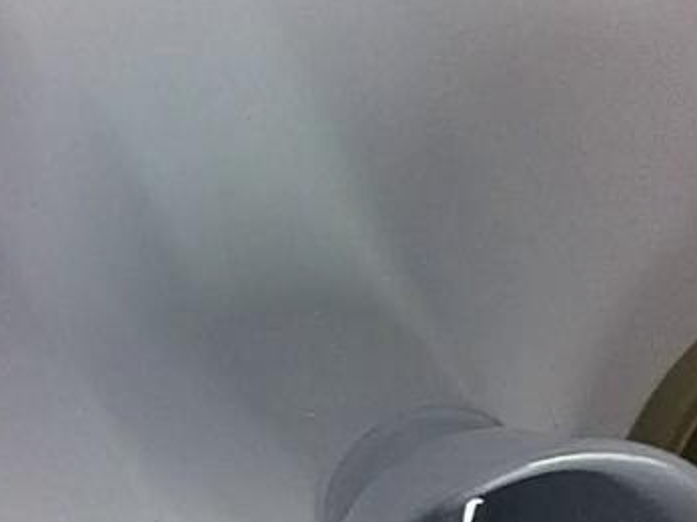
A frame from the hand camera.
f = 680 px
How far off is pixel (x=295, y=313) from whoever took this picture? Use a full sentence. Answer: The estimated depth of pixel (x=295, y=313) from the camera is 191 mm.
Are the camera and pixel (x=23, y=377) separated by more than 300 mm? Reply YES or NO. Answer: NO
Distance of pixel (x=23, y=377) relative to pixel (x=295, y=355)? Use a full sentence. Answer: Pixel (x=295, y=355) and pixel (x=23, y=377) sit about 81 mm from each other.
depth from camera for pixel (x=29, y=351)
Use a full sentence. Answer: The camera sees pixel (x=29, y=351) at a depth of 183 mm.
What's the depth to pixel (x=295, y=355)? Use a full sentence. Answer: Relative to the camera, pixel (x=295, y=355) sits at a depth of 191 mm.
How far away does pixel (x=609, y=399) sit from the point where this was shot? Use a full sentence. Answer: The distance from the camera to pixel (x=609, y=399) is 200 mm.
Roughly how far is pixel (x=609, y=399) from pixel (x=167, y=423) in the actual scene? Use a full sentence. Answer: The Euclidean distance from pixel (x=609, y=399) to pixel (x=167, y=423) measures 134 mm.
